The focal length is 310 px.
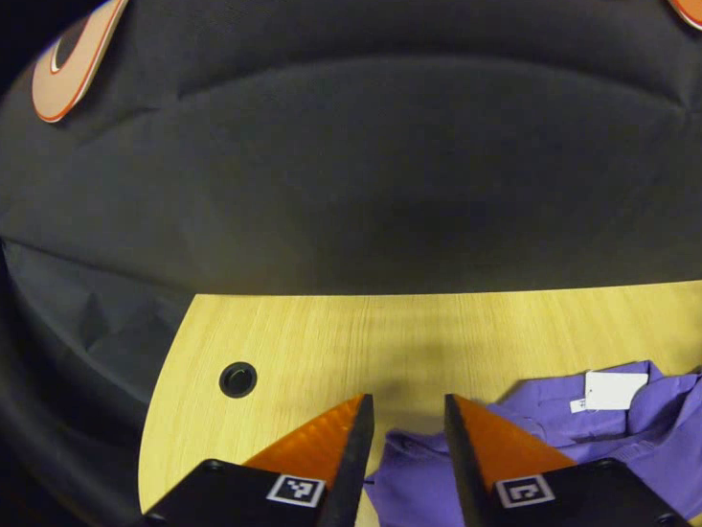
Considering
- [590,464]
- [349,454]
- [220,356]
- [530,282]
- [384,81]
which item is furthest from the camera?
[220,356]

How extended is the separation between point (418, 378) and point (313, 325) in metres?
0.149

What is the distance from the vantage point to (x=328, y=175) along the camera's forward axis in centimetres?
21.8

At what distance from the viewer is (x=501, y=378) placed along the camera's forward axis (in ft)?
0.893

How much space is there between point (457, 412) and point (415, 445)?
0.512 feet

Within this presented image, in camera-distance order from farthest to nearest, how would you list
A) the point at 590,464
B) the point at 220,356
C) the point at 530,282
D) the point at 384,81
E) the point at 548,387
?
the point at 220,356
the point at 530,282
the point at 548,387
the point at 384,81
the point at 590,464

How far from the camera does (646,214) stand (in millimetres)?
181

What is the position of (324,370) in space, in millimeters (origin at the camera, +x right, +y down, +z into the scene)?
(-34, 137, 330)

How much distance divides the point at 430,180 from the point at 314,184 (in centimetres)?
8.7

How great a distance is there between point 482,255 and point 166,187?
31.5 centimetres

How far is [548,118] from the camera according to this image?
5.50 inches

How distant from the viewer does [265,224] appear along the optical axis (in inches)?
11.05

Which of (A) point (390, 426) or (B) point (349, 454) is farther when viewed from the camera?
(A) point (390, 426)

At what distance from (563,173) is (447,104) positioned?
0.105 meters

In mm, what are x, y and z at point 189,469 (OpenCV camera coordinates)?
(-223, 279, 258)

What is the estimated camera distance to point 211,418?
1.016ft

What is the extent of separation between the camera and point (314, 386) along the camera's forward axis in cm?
31.8

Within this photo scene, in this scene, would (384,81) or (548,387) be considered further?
(548,387)

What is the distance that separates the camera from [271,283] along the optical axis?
1.281ft

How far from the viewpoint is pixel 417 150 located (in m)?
0.187

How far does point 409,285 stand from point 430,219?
0.407 ft

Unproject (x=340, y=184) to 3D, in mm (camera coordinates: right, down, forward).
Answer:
(-10, -68, 226)

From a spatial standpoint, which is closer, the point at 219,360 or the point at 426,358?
the point at 426,358
